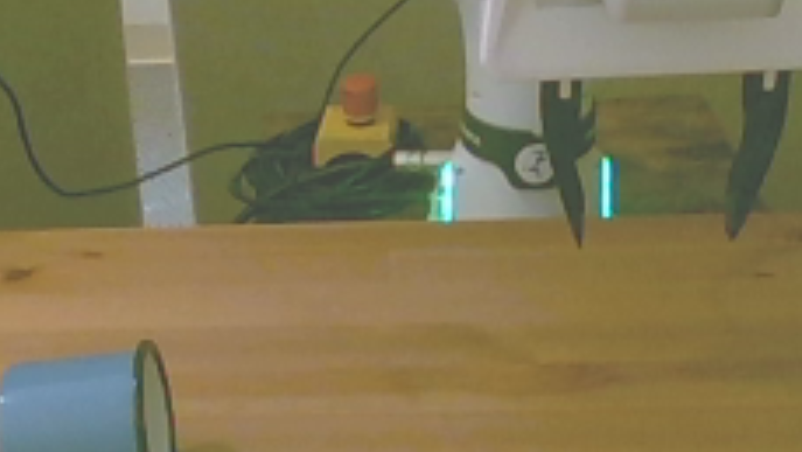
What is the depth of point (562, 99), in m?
0.736
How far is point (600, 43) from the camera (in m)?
0.715
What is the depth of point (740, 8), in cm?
70.5
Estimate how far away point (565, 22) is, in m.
0.711
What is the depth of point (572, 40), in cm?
71.5
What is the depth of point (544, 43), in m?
0.716
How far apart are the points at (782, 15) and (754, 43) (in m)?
0.019
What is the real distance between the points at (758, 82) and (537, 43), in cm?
12.0
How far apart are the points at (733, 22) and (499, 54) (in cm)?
12.0
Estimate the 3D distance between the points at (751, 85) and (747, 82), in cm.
0.3
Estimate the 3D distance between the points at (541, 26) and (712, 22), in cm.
8.8
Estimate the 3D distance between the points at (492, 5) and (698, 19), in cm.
10.7
